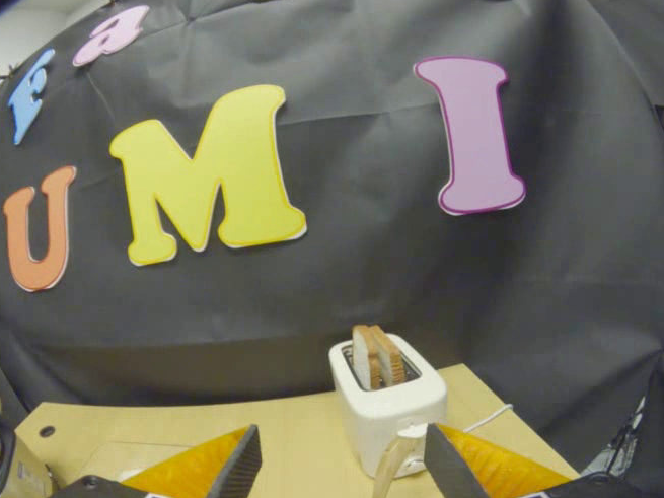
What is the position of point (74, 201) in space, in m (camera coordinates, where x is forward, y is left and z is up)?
(0.564, 0.554, 0.154)

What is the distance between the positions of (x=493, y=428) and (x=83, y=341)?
0.867 meters

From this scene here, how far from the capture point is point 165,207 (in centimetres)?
54.2

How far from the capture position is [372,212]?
51.4cm

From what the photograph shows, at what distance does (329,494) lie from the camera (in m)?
0.326

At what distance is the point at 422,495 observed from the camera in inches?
11.73

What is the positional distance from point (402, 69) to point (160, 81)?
0.451 metres

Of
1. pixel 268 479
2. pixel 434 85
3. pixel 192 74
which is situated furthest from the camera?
pixel 192 74

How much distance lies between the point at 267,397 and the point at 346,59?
2.479 ft

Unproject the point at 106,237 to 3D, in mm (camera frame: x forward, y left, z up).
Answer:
(563, 448, 50)

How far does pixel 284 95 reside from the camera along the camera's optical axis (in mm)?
511

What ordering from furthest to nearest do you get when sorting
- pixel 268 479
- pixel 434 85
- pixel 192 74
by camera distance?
pixel 192 74 > pixel 434 85 > pixel 268 479

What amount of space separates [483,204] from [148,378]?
77.3cm

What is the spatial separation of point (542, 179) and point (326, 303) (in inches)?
18.09

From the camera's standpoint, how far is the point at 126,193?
21.60 inches

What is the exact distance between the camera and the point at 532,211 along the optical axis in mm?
510

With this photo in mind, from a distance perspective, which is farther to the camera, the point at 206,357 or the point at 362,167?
the point at 206,357

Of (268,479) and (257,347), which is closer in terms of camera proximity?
(268,479)

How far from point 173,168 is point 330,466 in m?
0.609

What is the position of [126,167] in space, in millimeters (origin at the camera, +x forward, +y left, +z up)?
(540, 388, 199)

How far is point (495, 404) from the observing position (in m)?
0.465

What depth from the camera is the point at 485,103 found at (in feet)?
1.525

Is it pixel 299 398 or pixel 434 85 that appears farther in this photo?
pixel 299 398
